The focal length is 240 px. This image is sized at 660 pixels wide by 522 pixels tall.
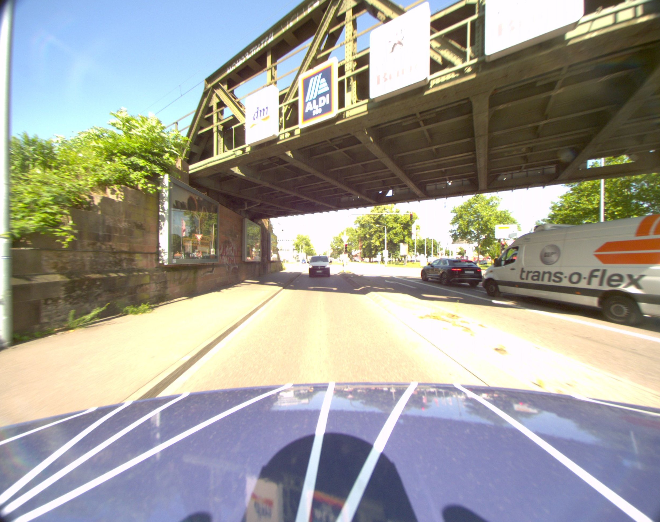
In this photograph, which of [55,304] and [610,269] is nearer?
[55,304]

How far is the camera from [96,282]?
5.47 metres

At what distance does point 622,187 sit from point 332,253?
166 ft

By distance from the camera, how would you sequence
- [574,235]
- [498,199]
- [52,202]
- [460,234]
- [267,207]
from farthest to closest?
[460,234]
[498,199]
[267,207]
[574,235]
[52,202]

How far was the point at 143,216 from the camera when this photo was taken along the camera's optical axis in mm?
7051

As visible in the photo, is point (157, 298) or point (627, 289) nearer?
point (627, 289)

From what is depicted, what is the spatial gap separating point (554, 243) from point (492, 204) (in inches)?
1638

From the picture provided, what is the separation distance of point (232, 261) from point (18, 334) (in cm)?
1024

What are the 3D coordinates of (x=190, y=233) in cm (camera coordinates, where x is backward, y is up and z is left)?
(-901, 102, 516)

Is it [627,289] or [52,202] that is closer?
[52,202]

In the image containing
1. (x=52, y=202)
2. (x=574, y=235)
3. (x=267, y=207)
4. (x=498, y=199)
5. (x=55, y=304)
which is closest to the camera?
(x=55, y=304)

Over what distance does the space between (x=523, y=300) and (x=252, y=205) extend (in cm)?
1684

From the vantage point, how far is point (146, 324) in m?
5.76

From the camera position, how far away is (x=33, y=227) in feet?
15.0

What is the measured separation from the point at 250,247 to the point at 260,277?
4053 mm

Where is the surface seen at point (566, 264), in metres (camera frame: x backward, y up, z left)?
(-7.12, -0.09, -6.99)

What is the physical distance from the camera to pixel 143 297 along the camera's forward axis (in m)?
6.92

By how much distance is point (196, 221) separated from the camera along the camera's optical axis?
31.2ft

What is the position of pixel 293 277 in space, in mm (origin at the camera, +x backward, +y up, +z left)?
(-20360, -1401, 3088)

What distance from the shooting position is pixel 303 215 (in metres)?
19.0

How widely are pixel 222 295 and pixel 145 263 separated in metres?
3.59

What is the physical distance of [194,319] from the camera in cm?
633

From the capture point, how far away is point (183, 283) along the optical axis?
29.2 ft
